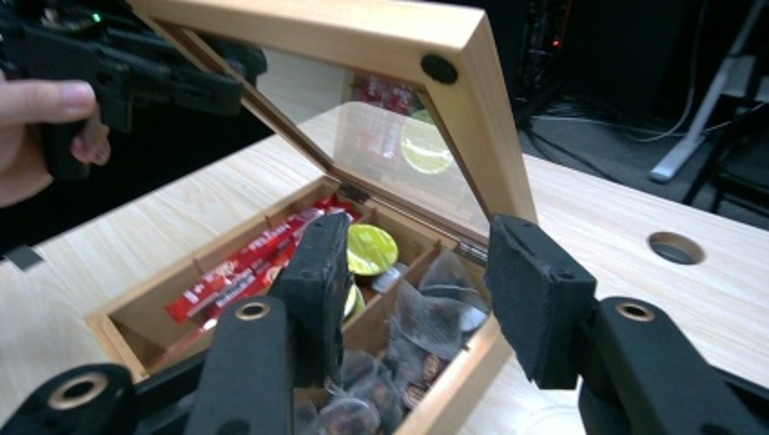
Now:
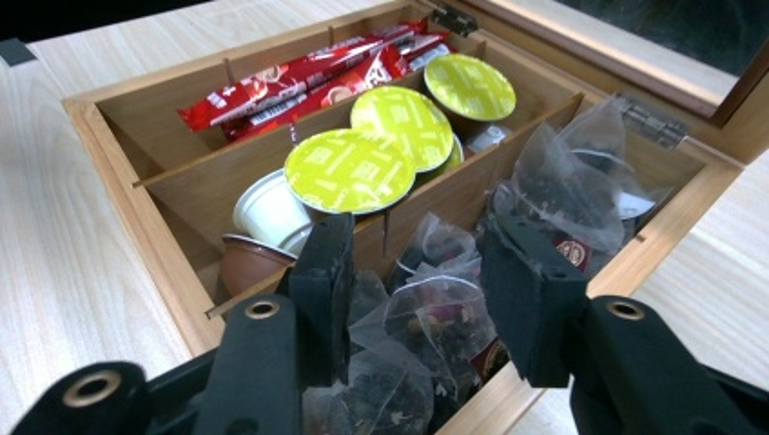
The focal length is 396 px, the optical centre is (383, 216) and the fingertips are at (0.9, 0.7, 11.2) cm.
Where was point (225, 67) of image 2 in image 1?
[195, 266]
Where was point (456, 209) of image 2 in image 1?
[365, 339]
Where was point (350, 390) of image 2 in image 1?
out of view
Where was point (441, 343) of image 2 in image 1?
out of view
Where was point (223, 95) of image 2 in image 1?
[195, 291]
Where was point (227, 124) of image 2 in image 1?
[200, 311]
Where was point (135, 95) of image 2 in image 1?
[134, 302]
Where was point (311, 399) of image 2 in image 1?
out of view
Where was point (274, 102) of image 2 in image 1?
[232, 287]
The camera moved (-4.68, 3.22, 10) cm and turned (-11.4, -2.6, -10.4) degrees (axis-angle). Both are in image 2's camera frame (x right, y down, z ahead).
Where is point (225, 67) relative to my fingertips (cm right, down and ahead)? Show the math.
In image 1: (195, 266)
Lens distortion: small
With the camera's turn undone = (195, 266) rotated by (11.4, 2.6, 10.4) degrees = (217, 155)
Parallax in y = 155 - 67 = 88 px
Pixels from centre = 155 - 216 = -61 px
Depth = (focal length * move down - pixels from centre * move ahead) / parallax = (396 * 3.22 - (-61) * 10) / 88 = (1275.12 - (-610)) / 88 = 1885.12 / 88 = 21.4 cm
Right of the camera ≈ -8.7 cm
Down from the camera ≈ -8.2 cm
Offset = (right, down, depth) - fingertips = (-8.7, -8.2, 21.4) - (0.9, 0.7, 11.2) = (-9.6, -8.9, 10.2) cm
Would the fingertips close on that exact spot? no
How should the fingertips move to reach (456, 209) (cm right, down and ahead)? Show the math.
In image 1: (365, 339)
Lens distortion: small
With the camera's turn undone = (365, 339) rotated by (11.4, 2.6, 10.4) degrees = (369, 253)
Parallax in x = 369 - 456 = -87 px
Pixels from centre = 369 - 383 = -14 px
Depth = (focal length * move right - pixels from centre * move ahead) / parallax = (396 * (-4.68) - (-14) * 10) / (-87) = (-1853.28 - (-140)) / (-87) = -1713.28 / (-87) = 19.7 cm
Right of the camera = (x - centre x) * depth / focal length = (456 - 383) * 19.7 / 396 = 3.6 cm
Down from the camera = (y - centre y) * depth / focal length = (209 - 216) * 19.7 / 396 = -0.3 cm
Offset = (right, down, depth) - fingertips = (3.6, -0.3, 19.7) - (0.9, 0.7, 11.2) = (2.7, -1.0, 8.5) cm
Would the fingertips close on that exact spot? no
